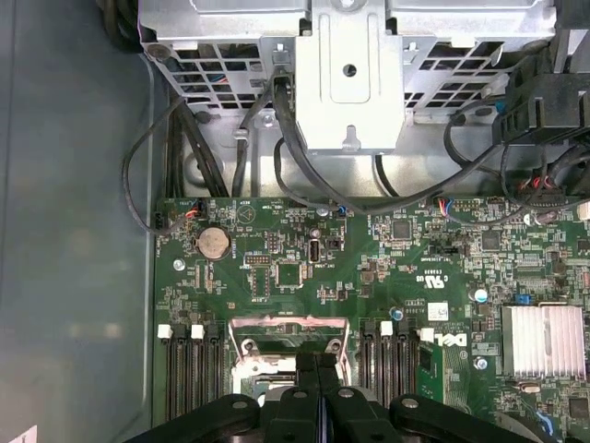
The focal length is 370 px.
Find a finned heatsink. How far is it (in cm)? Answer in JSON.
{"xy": [544, 337], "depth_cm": 22.5}
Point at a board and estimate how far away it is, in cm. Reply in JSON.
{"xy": [408, 268], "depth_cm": 23.8}
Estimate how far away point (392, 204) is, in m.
0.23
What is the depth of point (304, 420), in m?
0.09
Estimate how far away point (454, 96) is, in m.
0.23
